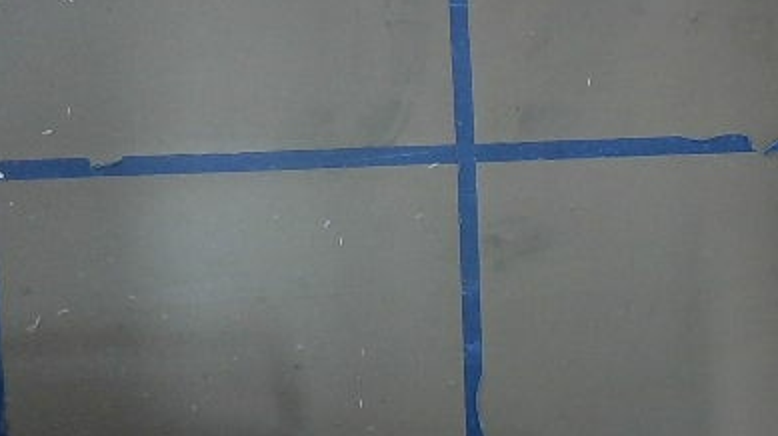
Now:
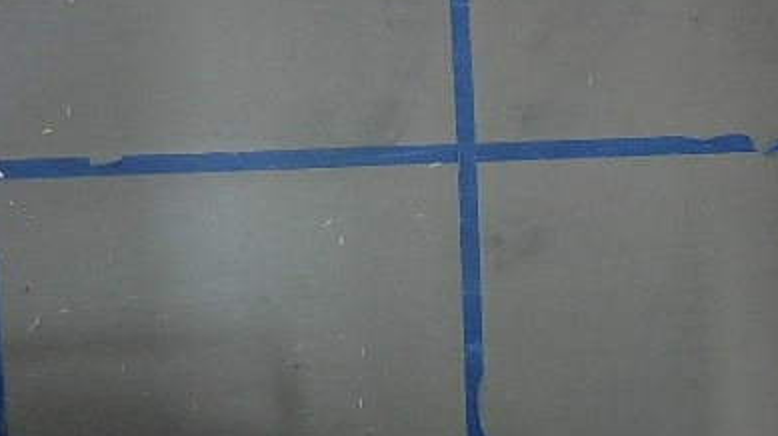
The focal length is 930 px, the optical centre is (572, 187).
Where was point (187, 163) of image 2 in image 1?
[186, 163]
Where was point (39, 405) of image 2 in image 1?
[38, 405]
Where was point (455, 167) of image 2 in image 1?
[454, 167]
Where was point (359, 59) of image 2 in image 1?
[357, 59]
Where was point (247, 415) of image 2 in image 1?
[246, 415]
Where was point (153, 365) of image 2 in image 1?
[152, 365]
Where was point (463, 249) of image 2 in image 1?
[461, 249]
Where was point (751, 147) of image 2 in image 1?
[749, 147]
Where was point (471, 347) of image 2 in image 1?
[470, 346]
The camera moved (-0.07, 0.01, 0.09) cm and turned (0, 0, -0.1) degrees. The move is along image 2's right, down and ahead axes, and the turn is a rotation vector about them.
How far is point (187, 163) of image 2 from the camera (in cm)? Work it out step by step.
Match in image 1: (186, 163)
Lens distortion: small
Without the rotation = (186, 163) rotated by (0, 0, 0.1) degrees = (186, 162)
Disparity in x = 186 - 187 = -1 px, too small to triangulate
Estimated depth ≈ 47.3 cm
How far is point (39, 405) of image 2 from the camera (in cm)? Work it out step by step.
Match in image 1: (38, 405)
Lens distortion: small
Without the rotation = (38, 405) rotated by (0, 0, 0.1) degrees = (38, 404)
Disparity in x = 38 - 39 = -1 px, too small to triangulate
Estimated depth ≈ 47.5 cm
